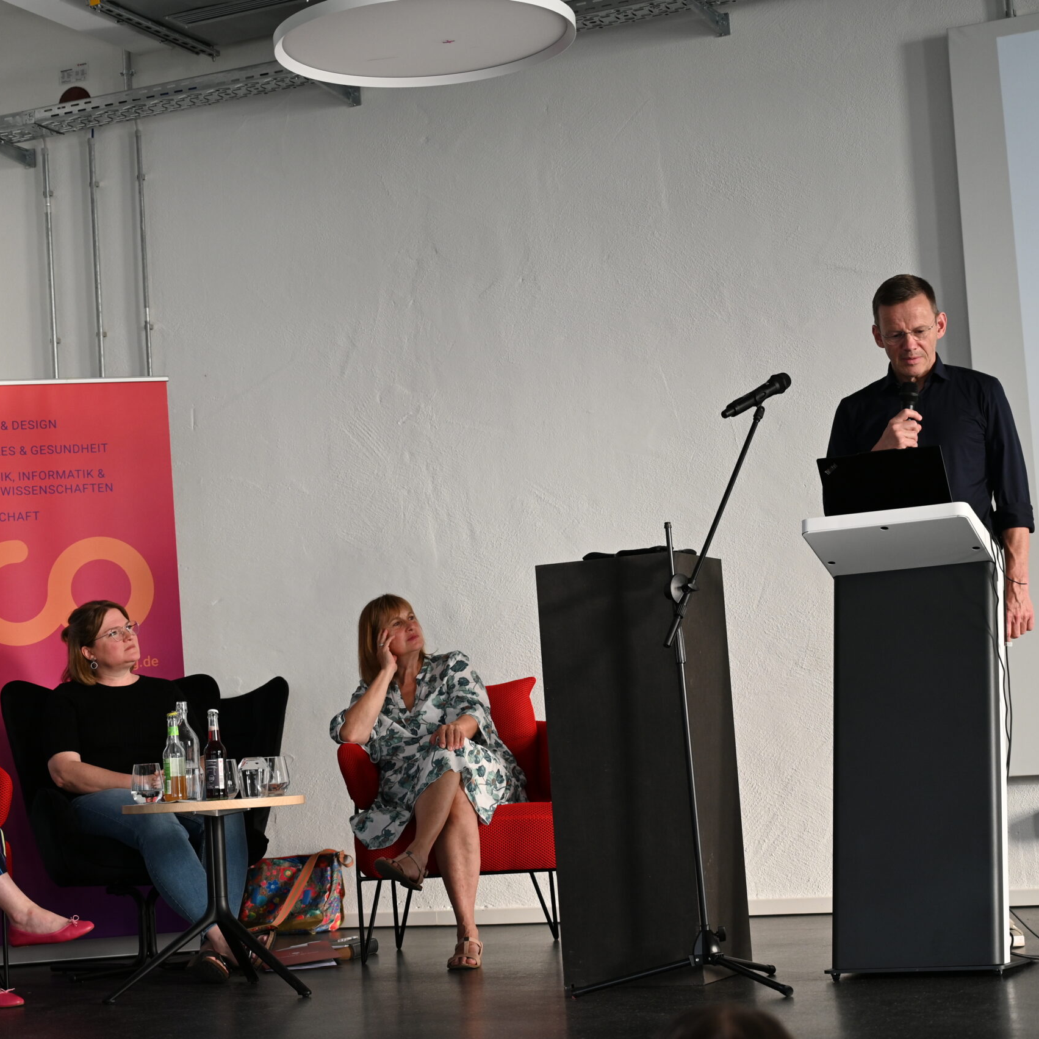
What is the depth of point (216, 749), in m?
4.34
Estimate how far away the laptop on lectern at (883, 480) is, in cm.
330.3
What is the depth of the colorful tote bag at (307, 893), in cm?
544.1
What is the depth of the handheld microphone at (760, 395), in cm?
362.1
